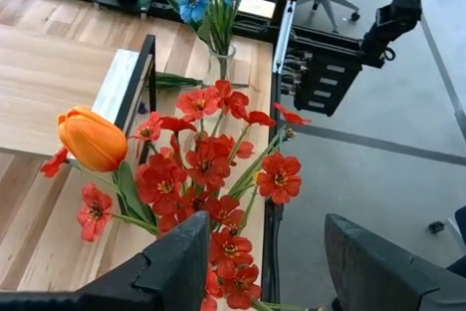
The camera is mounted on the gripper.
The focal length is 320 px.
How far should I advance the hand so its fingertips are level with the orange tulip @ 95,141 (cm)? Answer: Around 9.1cm
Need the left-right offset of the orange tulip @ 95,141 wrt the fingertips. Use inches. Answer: Left: 3.9in
